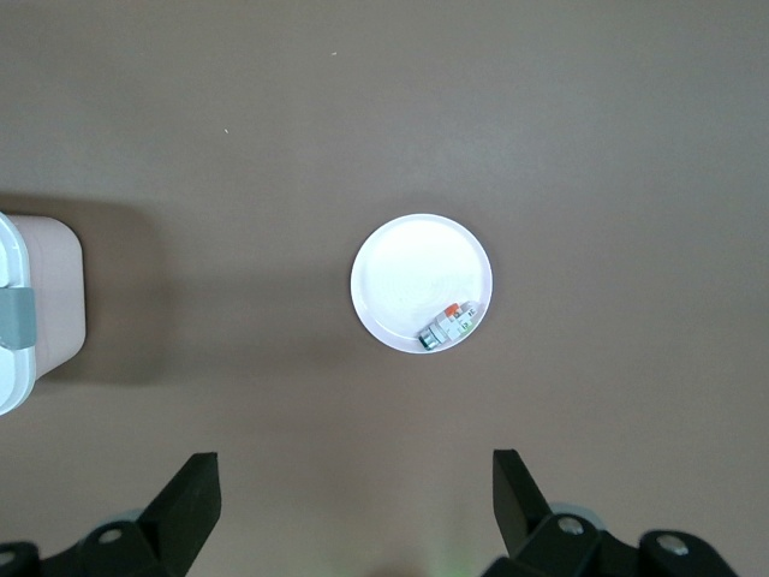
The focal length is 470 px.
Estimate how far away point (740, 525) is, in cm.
67.8
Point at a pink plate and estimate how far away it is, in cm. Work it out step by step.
Location: (401, 272)
Edge pixels: (350, 284), (492, 284)
Size in the image = 492 − 350 = 142 px
Real size ≈ 18.6 cm
Depth = focal length × real size / size in the image = 470 × 18.6 / 142 = 61.6 cm
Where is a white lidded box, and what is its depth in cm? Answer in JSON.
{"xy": [18, 311], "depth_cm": 47.9}
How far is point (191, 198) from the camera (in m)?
0.610
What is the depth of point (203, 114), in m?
0.592
